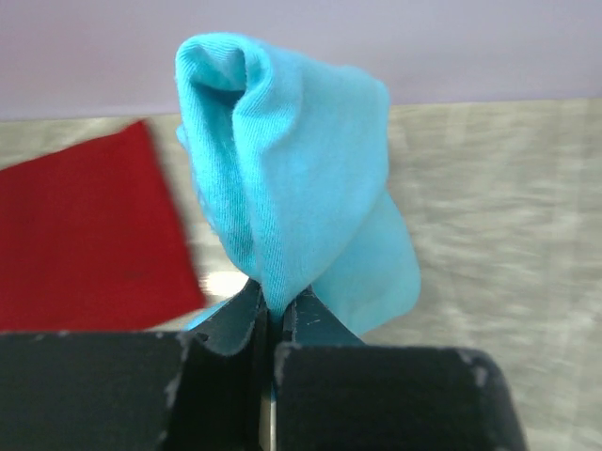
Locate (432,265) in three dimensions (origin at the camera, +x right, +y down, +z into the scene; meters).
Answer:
(0.153, 0.043, 0.423)

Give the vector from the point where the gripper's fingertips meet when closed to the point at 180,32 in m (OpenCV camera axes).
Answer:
(-0.097, -0.186, 0.165)

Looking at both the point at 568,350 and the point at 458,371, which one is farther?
the point at 568,350

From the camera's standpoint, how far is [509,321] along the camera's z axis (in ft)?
1.37

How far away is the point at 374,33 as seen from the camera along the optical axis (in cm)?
32.8

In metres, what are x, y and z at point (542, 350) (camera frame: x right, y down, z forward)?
(0.277, 0.141, 0.415)

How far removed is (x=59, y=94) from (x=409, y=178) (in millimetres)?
406

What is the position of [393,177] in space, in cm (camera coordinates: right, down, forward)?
(11.1, -6.0, 43.6)

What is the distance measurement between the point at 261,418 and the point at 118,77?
399 mm

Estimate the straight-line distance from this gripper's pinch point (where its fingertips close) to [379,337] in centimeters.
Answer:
29.5

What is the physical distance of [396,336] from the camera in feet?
1.34

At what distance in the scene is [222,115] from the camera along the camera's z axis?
9.9 centimetres

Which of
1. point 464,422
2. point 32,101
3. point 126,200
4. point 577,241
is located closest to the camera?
point 464,422

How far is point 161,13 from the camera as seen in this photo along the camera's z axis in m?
0.29

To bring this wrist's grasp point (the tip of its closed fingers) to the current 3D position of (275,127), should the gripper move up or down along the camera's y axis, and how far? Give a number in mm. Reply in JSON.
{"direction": "up", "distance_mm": 43}

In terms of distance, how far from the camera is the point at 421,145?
1.457 feet

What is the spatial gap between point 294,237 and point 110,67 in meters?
0.35

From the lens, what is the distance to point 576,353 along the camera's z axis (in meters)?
0.42

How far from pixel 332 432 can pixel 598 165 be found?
56.9cm

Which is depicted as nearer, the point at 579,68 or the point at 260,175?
the point at 260,175

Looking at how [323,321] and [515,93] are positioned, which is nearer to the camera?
[323,321]

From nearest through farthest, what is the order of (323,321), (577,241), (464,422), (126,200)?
(464,422) → (323,321) → (126,200) → (577,241)

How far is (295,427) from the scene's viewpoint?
2.9cm

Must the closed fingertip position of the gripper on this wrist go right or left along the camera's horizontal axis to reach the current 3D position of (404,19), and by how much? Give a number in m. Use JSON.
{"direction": "right", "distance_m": 0.096}

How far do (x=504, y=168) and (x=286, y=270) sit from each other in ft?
1.44

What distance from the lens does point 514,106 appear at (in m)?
0.46

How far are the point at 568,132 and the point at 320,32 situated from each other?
350 millimetres
